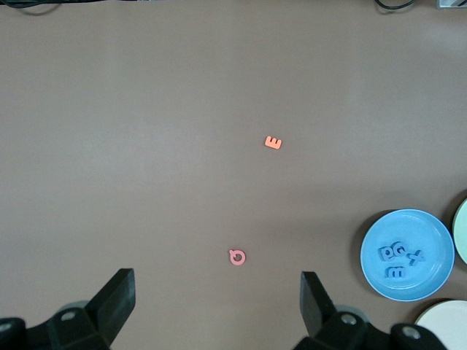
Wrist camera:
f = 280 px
<question>Do you know how wide the blue plate at pixel (407, 247) is? (Unit: centimetres)</question>
<answer>19.8 cm</answer>
<question>What is the distance between the camera and the blue plate at pixel (407, 247)? (Unit: centimetres)</question>
<answer>60.9 cm</answer>
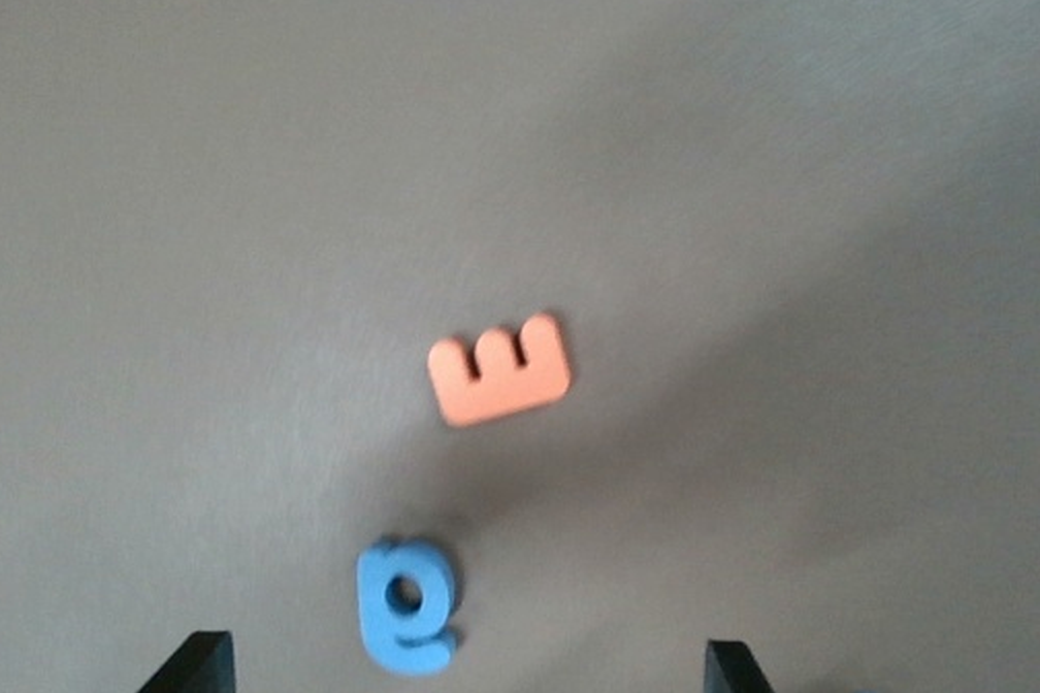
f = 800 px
<question>Do you know how wide the blue looped letter at pixel (405, 636) is? (Unit: centimetres)</question>
<answer>2.4 cm</answer>
<question>What is the distance between the camera and the blue looped letter at pixel (405, 636)? (Unit: centimetres)</question>
<answer>20.5 cm</answer>
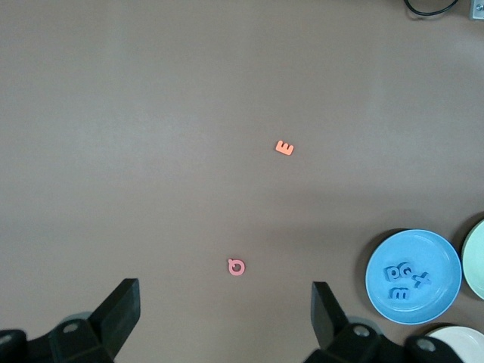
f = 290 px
<question>What is the distance between the camera and the blue plate at pixel (414, 270)? (Unit: centimetres)</question>
<answer>60.5 cm</answer>
